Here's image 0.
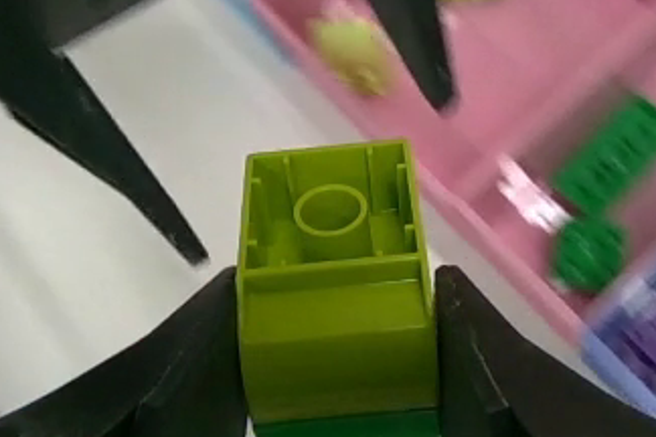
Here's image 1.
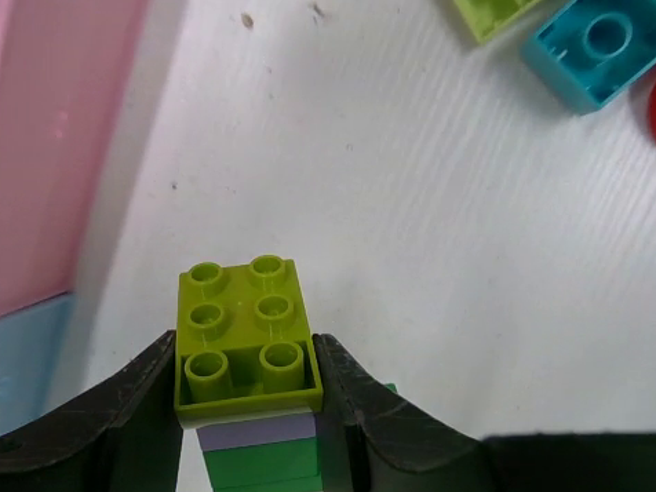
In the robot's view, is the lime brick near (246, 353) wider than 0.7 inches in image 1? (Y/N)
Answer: Y.
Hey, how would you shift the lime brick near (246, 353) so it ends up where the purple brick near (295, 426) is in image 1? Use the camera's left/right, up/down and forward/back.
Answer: 0.5 inches to the right, then 0.7 inches down, then 0.3 inches forward.
